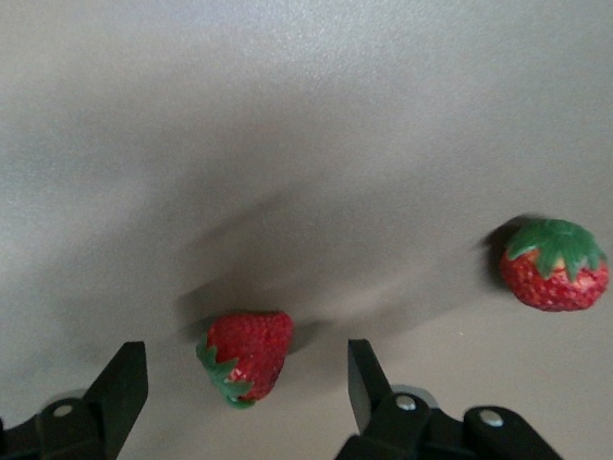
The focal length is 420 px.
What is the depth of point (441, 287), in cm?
16.4
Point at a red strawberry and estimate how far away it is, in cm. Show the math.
Pixel: (242, 351)
Opposite edges: (244, 313), (244, 407)
Apparent size = 407 - 313 = 94 px
Actual size ≈ 3.2 cm
Depth = focal length · actual size / apparent size = 420 · 3.2 / 94 = 14.3 cm
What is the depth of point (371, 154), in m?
0.149
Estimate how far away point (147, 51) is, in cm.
13.7
